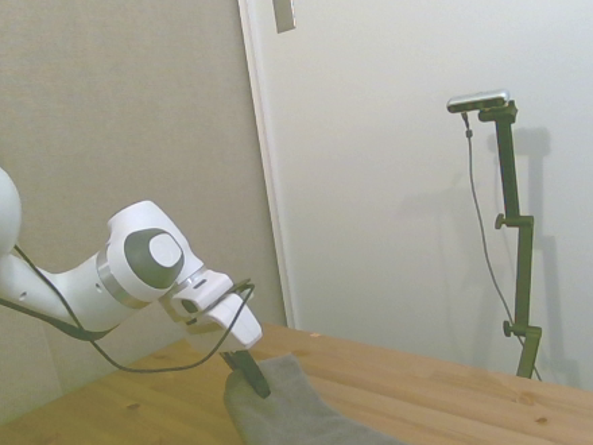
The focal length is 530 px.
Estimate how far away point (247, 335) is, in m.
0.731
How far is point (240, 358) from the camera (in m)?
0.804
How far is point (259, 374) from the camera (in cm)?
82.4
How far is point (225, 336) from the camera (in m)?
0.760
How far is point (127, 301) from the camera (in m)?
0.677
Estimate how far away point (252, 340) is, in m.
0.736
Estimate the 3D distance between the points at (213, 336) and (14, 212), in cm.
34.9
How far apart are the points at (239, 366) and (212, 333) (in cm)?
6.8
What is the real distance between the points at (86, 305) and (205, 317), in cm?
15.4
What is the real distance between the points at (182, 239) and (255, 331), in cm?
17.2
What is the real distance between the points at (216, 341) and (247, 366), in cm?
6.0
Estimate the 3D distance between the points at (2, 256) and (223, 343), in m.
0.331
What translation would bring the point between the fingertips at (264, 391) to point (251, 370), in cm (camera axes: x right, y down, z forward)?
-1.9, -3.8, -2.2
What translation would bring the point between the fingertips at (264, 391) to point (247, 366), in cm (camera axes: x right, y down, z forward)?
-2.4, -4.5, -2.6
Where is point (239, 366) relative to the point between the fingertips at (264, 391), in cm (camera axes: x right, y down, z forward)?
-3.7, -4.5, -2.2
